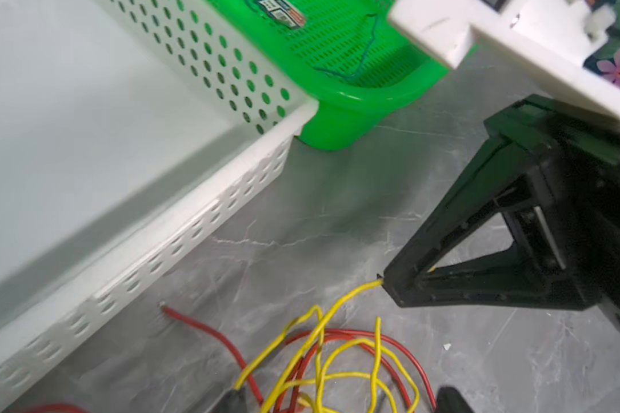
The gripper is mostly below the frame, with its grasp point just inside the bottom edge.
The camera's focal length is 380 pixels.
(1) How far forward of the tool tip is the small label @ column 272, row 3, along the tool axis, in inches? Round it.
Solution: ~16 inches.
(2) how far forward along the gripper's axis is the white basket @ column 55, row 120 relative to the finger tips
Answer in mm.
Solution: ~207 millimeters.
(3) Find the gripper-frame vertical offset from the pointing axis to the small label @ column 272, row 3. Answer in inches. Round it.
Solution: Up by 3 inches.
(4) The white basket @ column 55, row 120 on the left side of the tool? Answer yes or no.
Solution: Yes.
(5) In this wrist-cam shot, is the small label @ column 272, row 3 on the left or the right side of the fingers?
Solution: Left.
